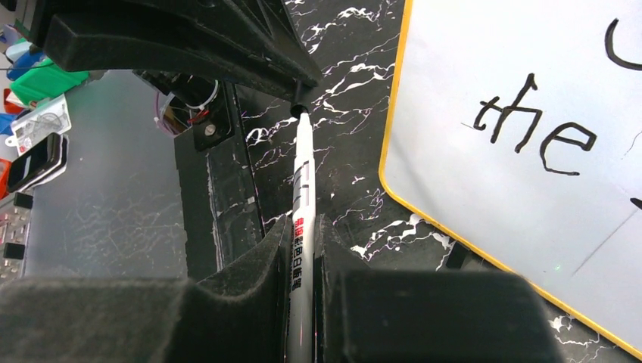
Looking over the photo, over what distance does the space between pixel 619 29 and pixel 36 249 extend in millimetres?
825

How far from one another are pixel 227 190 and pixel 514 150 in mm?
353

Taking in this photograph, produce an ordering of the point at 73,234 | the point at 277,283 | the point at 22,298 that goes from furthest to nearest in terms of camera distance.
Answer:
the point at 73,234 → the point at 277,283 → the point at 22,298

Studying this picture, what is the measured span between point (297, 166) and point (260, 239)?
0.888 feet

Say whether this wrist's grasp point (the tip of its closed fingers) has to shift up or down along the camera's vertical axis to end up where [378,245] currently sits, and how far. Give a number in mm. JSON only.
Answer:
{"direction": "down", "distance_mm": 45}

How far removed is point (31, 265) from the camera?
58.7 centimetres

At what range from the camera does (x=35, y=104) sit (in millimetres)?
749

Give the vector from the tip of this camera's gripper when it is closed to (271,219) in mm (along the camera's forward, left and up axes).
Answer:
(260, 54, -25)

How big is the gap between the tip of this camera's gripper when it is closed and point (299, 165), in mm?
28

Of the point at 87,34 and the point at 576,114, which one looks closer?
the point at 87,34

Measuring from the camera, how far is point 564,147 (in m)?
0.20

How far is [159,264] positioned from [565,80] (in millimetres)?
489

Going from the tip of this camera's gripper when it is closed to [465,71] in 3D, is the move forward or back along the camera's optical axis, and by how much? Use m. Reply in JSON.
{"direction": "forward", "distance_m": 0.071}

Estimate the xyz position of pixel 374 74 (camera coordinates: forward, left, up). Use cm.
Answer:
(42.1, -6.8, 14.2)

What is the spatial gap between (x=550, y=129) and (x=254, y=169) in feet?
1.11

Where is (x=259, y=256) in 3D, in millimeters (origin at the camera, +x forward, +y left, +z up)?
(98, 19, -21)

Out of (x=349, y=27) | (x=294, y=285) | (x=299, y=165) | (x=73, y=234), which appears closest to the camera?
(x=294, y=285)

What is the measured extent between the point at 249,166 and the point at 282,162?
0.06 metres

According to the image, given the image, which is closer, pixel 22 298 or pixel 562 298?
pixel 22 298

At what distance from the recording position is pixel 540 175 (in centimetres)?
21.4

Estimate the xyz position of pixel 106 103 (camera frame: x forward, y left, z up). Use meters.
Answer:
(0.672, 0.444, 0.168)

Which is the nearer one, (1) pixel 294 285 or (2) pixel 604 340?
(1) pixel 294 285

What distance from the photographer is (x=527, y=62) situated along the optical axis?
0.627 feet

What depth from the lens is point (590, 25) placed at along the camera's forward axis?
6.43 inches

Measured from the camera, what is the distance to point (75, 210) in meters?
0.59

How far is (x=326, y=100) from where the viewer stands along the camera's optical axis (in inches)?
17.26

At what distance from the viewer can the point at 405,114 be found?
27.5 cm
